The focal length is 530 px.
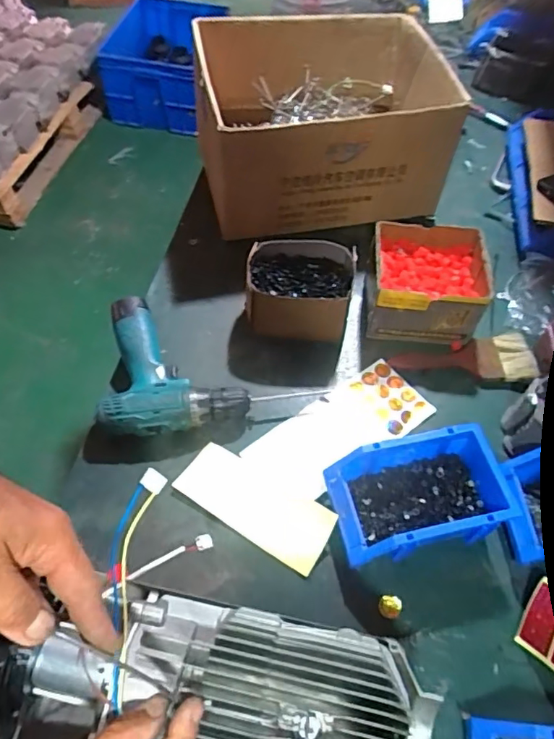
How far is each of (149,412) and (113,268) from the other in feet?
4.158

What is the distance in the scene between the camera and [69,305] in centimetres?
172.4

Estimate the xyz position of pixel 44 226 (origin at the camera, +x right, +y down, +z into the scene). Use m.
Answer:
(-0.835, -0.514, 1.926)

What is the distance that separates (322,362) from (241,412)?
0.450 ft

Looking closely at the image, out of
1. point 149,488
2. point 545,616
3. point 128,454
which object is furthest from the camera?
point 128,454

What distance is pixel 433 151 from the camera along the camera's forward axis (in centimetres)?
82.2

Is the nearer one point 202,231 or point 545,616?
point 545,616

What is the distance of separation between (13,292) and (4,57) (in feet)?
3.239

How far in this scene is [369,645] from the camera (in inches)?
14.89

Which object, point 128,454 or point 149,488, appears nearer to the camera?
point 149,488

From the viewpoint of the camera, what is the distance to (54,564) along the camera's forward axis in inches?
11.61

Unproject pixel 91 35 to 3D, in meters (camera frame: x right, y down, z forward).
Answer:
(-0.769, -1.382, 2.233)

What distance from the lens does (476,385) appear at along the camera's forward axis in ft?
2.384

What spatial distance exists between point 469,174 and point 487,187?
45 millimetres

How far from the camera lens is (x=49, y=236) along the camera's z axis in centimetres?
190.7

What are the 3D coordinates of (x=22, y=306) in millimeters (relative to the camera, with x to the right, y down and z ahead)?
(-812, -200, 1709)

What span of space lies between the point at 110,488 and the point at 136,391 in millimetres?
119

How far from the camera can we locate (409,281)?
753 millimetres

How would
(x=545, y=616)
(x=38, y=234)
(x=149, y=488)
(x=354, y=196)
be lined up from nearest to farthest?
(x=149, y=488) → (x=545, y=616) → (x=354, y=196) → (x=38, y=234)

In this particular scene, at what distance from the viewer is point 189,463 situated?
0.652 metres

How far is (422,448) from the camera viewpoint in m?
0.626

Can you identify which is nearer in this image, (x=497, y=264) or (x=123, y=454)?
(x=123, y=454)

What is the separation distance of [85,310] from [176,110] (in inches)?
37.64
